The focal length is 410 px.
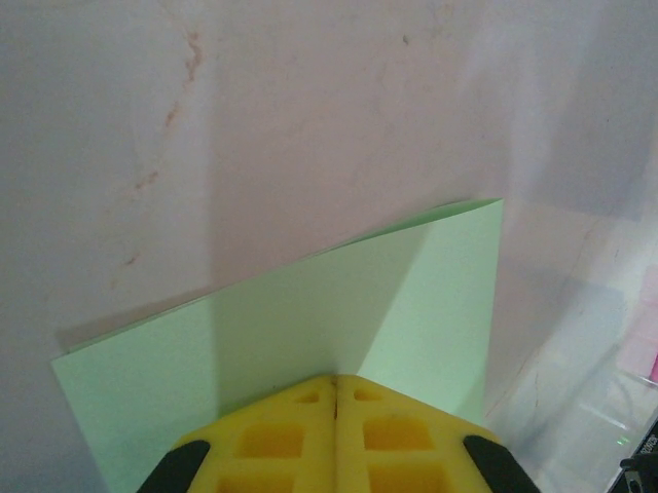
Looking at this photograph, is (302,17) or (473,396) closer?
(302,17)

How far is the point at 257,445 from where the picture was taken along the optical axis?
0.232 ft

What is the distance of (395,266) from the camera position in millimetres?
96

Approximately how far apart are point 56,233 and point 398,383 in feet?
0.288

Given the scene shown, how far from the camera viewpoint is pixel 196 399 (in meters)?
0.073

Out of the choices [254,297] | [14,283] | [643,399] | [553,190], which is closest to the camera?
[14,283]

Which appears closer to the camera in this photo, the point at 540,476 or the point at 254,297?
the point at 254,297

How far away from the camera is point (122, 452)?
0.219 feet

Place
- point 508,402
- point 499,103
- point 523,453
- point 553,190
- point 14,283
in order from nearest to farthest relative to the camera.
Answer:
point 14,283 → point 499,103 → point 553,190 → point 508,402 → point 523,453

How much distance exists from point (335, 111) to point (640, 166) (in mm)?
173

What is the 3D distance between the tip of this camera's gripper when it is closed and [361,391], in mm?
13

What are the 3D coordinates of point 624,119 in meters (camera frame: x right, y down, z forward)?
(0.114, -0.049, 0.155)

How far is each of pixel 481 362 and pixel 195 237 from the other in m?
0.109

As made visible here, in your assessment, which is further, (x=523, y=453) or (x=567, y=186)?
(x=523, y=453)

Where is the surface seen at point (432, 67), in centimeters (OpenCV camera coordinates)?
(2.2, -3.8, 8.6)

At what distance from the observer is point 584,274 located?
17.2 centimetres

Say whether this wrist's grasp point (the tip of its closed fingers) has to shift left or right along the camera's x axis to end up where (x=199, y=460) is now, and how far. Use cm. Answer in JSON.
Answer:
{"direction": "left", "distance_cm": 2.1}

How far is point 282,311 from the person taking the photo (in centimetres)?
7.9

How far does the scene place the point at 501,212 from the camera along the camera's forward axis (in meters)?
0.117

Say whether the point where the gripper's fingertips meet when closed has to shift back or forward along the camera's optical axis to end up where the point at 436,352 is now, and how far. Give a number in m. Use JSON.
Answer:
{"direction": "forward", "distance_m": 0.023}

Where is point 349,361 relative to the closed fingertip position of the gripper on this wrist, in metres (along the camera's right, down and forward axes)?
(0.003, -0.008, 0.001)

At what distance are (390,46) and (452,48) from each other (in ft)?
0.063

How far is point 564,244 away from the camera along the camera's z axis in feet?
0.497

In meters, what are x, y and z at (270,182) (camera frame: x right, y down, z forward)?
(-0.010, -0.011, 0.070)

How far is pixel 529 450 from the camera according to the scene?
190 mm

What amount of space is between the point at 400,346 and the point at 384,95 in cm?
6.2

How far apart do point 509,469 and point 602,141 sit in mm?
138
